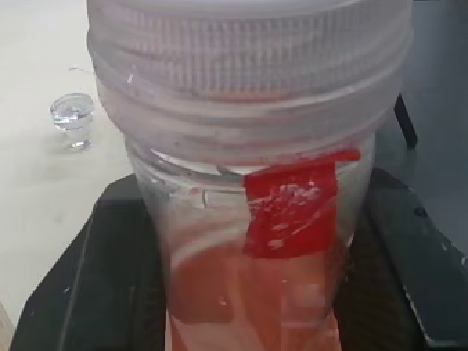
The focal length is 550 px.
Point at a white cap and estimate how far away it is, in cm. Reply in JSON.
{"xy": [249, 42], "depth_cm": 5.2}
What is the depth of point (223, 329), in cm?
7.3
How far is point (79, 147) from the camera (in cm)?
36.8
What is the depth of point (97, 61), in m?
0.062
